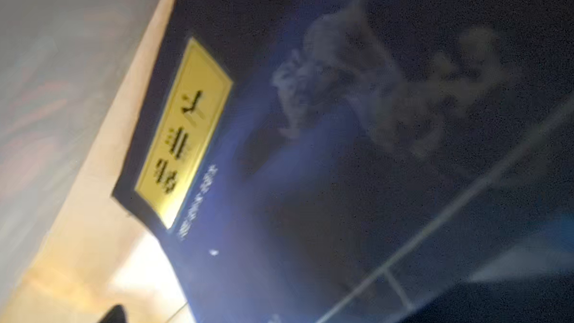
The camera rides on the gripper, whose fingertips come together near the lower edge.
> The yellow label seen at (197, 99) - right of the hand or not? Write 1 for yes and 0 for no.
0
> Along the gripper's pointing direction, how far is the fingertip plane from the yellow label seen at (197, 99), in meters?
Looks like 0.050 m.
